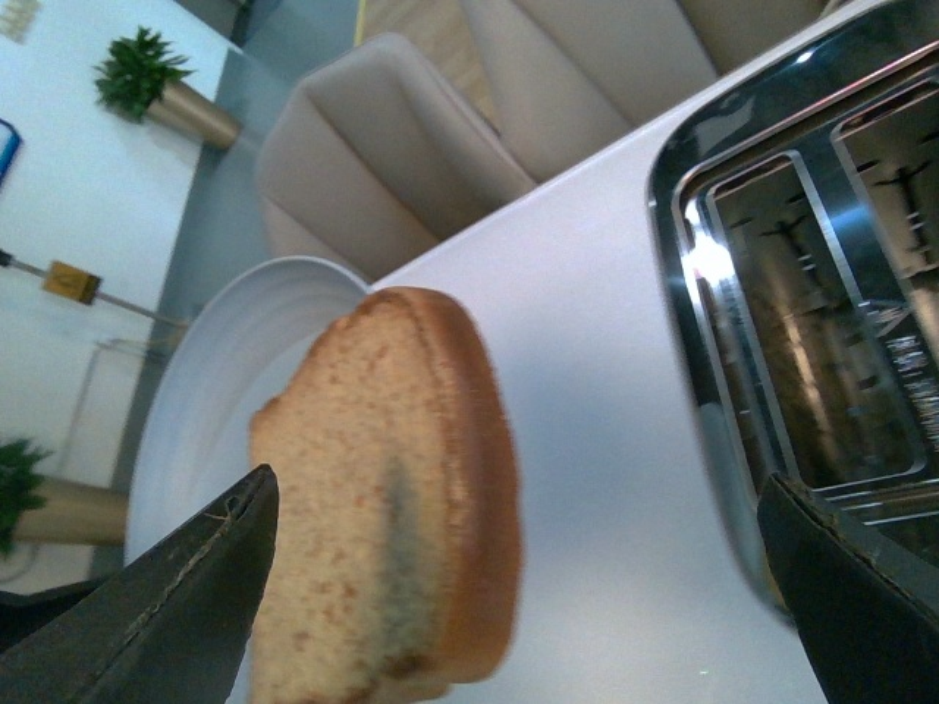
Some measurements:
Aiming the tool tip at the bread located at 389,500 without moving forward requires 0.027 meters left and 0.031 meters down.
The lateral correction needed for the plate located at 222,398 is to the left.
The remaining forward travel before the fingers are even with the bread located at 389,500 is 0.030 meters.
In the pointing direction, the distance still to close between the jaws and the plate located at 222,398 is 0.172 meters.
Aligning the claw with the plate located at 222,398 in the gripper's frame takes 0.135 meters left and 0.097 meters down.
